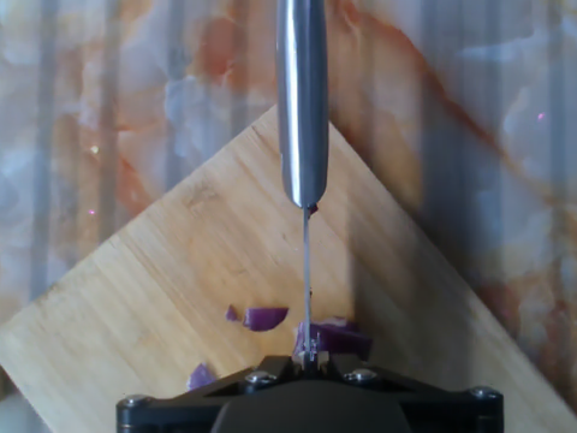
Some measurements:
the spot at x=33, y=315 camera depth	12.7in.
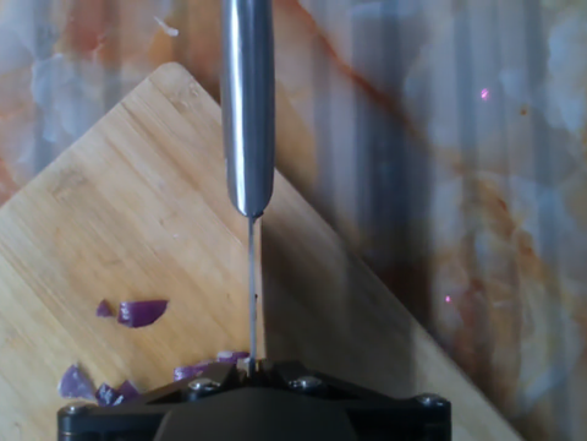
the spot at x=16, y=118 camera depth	12.2in.
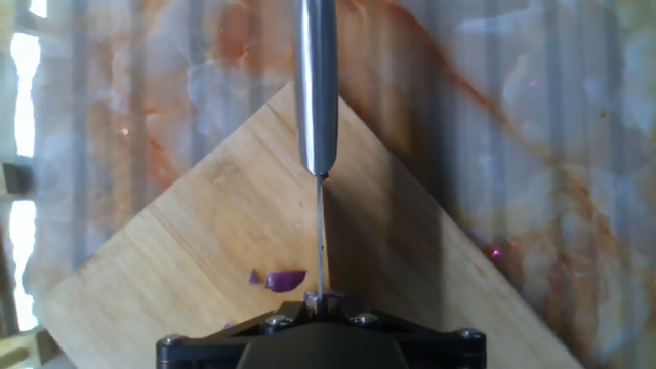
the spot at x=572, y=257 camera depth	12.0in.
